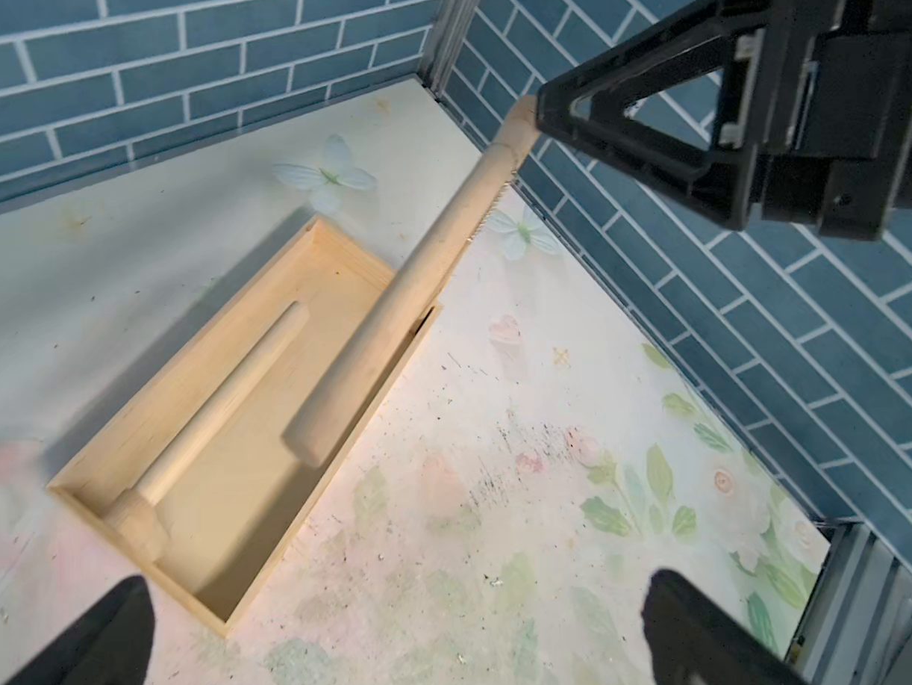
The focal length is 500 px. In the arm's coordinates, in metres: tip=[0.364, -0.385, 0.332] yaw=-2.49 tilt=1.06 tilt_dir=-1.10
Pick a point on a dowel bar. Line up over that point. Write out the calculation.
Dowel bar: at (421, 273)
Spot straight below the gripper: (260, 621)
Error right in the picture ≈ 0.031 m
Error up in the picture ≈ 0.115 m
Picture right, in the arm's axes = (cos(yaw), sin(yaw)) = (cos(-2.49), sin(-2.49)) = (-0.795, -0.606)
Picture up, in the arm's axes = (-sin(yaw), cos(yaw)) = (0.606, -0.795)
Move = error right · picture right + error up · picture up = 0.031 · (-0.795, -0.606) + 0.115 · (0.606, -0.795) = (0.045, -0.110) m
Target = tip + move = (0.364, -0.385) + (0.045, -0.110) = (0.409, -0.495) m
Length of the move = √(0.045² + (-0.110)²) = 0.119 m
Lined up to begin with (within 0.02 m)? 0.119 ≥ 0.02, so no
